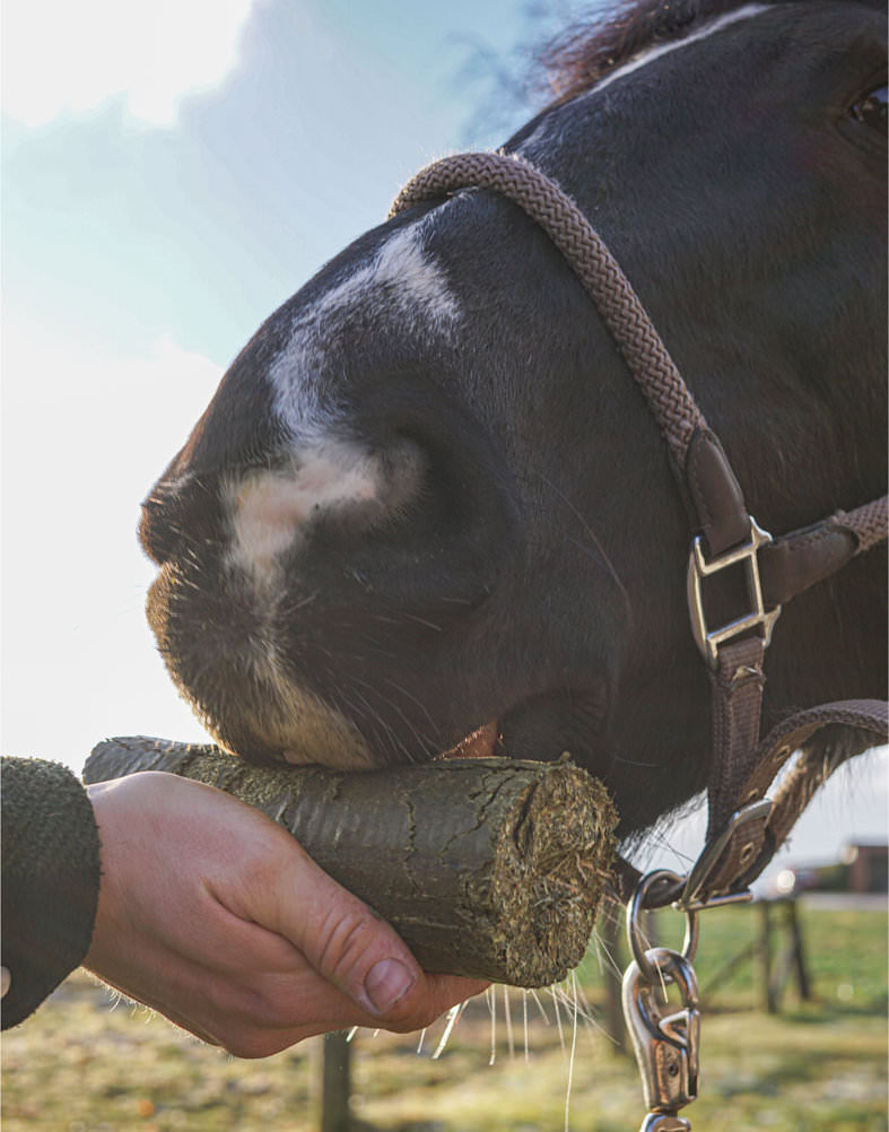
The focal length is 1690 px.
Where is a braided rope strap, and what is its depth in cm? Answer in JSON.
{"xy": [583, 266], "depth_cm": 57.3}
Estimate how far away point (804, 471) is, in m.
0.613
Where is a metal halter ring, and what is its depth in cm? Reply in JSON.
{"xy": [636, 929], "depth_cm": 60.4}
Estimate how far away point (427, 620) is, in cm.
52.3
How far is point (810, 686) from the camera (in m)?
0.644
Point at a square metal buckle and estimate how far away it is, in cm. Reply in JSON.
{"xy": [754, 594], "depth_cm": 59.3}
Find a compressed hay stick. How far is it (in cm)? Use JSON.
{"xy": [433, 845], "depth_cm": 51.0}
